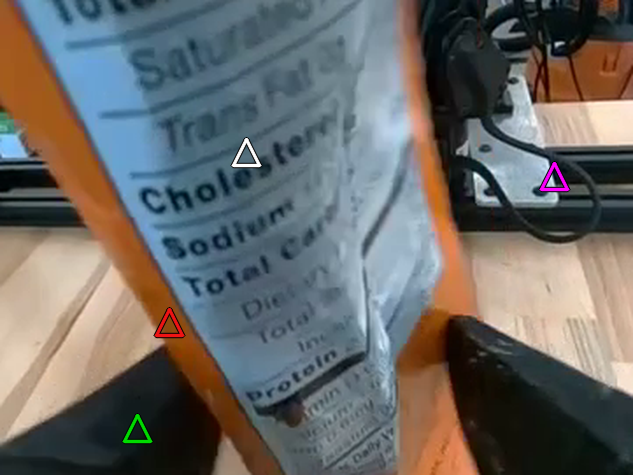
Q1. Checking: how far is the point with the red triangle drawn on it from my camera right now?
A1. 6.4 centimetres

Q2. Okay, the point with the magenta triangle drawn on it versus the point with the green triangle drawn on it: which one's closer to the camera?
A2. the point with the green triangle drawn on it

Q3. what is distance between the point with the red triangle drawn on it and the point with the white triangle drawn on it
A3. 2.3 centimetres

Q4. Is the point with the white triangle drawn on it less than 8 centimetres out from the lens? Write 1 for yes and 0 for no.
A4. 1

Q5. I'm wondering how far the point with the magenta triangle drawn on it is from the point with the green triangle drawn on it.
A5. 41.4 centimetres

